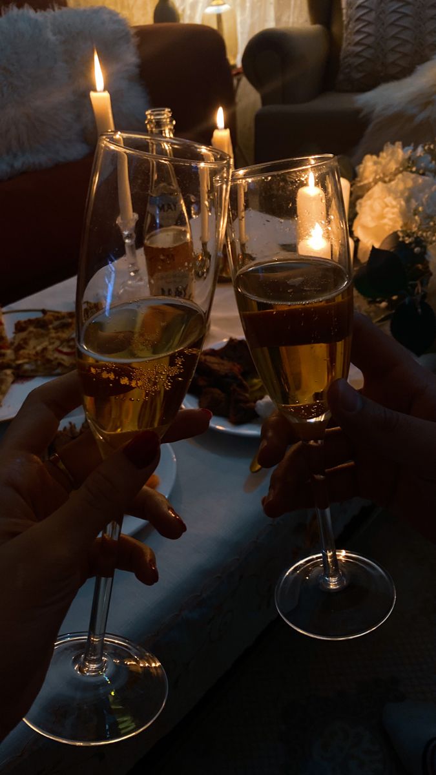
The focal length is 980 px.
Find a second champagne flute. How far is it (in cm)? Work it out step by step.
Pixel: (305, 361)
Endpoints: (278, 163), (340, 636)
Apparent size = √((340 − 278)² + (636 − 163)²) = 477 px
Physical size ≈ 19.4 cm
Distance = focal length × physical size / apparent size = 980 × 19.4 / 477 = 39.9 cm
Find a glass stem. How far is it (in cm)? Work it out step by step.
Pixel: (99, 615)
Endpoints: (92, 675), (113, 522)
Apparent size = √((113 − 92)² + (675 − 522)²) = 154 px
Physical size ≈ 6.7 cm
Distance = focal length × physical size / apparent size = 980 × 6.7 / 154 = 42.6 cm
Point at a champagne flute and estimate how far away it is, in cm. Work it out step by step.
Pixel: (132, 383)
Endpoints: (90, 741), (165, 142)
Apparent size = √((165 − 90)² + (741 − 142)²) = 604 px
Physical size ≈ 23.3 cm
Distance = focal length × physical size / apparent size = 980 × 23.3 / 604 = 37.8 cm
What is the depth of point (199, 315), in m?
0.39
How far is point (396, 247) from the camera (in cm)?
59.9
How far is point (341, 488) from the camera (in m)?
0.53
